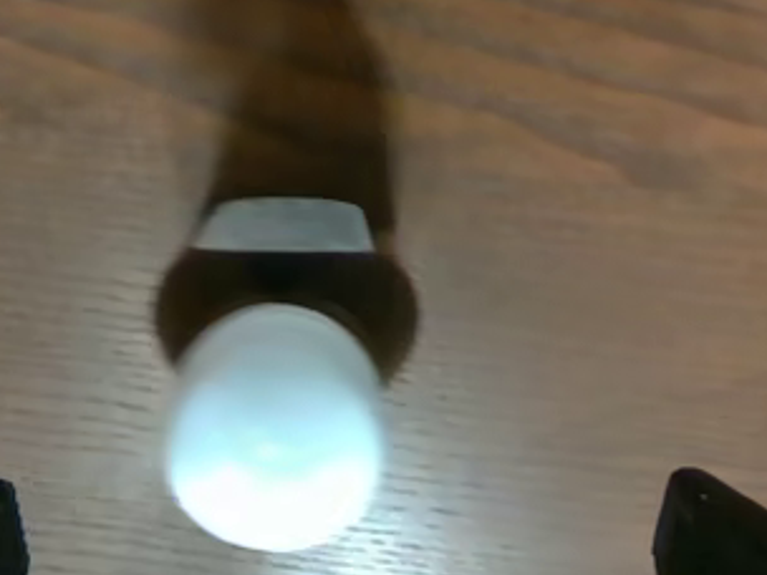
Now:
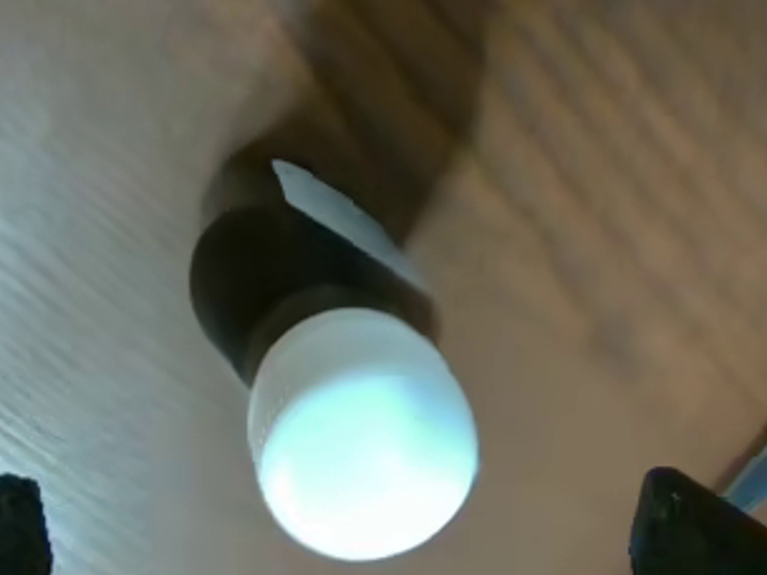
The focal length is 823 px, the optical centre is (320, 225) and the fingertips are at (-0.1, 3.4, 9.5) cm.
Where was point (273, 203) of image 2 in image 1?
[191, 253]
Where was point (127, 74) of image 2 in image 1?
[76, 210]
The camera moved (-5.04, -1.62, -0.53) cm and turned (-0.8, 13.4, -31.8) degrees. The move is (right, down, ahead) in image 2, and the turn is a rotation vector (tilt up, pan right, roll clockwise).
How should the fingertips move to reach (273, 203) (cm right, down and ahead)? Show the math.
Match in image 1: (191, 253)
Lens distortion: small
Without the rotation = (191, 253) rotated by (0.8, -13.4, 31.8) degrees = (1, 112)
Shift in x = 1 - 273 = -272 px
Pixels from centre = 1 - 320 = -319 px
Depth = (focal length × move right - pixels from centre × move ahead) / shift = (823 × (-5.04) - (-319) × (-0.53)) / (-272) = (-4147.92 - 169.07) / (-272) = -4316.99 / (-272) = 15.9 cm
Right of the camera = (x - centre x) × depth / focal length = (273 - 320) × 15.9 / 823 = -0.9 cm
Down from the camera = (y - centre y) × depth / focal length = (203 - 225) × 15.9 / 823 = -0.4 cm
From the fingertips = (right, down, depth) - fingertips = (-0.9, -0.4, 15.9) - (-0.1, 3.4, 9.5) = (-0.8, -3.8, 6.4) cm
Would the fingertips close on that exact spot? no
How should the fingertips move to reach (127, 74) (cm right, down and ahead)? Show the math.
Match in image 1: (76, 210)
Lens distortion: small
Without the rotation = (76, 210) rotated by (0.8, -13.4, 31.8) degrees = (-89, 2)
Shift in x = -89 - 127 = -216 px
Pixels from centre = -89 - 320 = -409 px
Depth = (focal length × move right - pixels from centre × move ahead) / shift = (823 × (-5.04) - (-409) × (-0.53)) / (-216) = (-4147.92 - 216.77) / (-216) = -4364.69 / (-216) = 20.2 cm
Right of the camera = (x - centre x) × depth / focal length = (127 - 320) × 20.2 / 823 = -4.7 cm
Down from the camera = (y - centre y) × depth / focal length = (74 - 225) × 20.2 / 823 = -3.7 cm
From the fingertips = (right, down, depth) - fingertips = (-4.7, -3.7, 20.2) - (-0.1, 3.4, 9.5) = (-4.6, -7.1, 10.7) cm
Would the fingertips close on that exact spot? no
